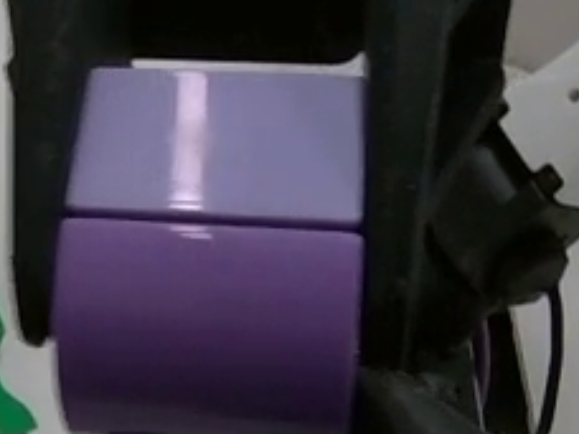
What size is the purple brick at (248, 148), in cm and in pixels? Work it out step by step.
Physical span ≈ 3.1 cm
Endpoints: (76, 142), (363, 153)
Span in pixels = √((363 - 76)² + (153 - 142)²) = 287 px
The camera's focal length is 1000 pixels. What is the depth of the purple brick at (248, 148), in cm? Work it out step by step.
Distance from the camera = focal length · physical span / span in pixels = 1000 · 3.1 / 287 = 10.8 cm
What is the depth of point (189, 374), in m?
0.106
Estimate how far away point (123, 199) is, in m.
0.105
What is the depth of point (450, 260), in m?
0.504
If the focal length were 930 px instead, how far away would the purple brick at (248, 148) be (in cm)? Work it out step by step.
Distance from the camera = focal length · physical span / span in pixels = 930 · 3.1 / 287 = 10.0 cm
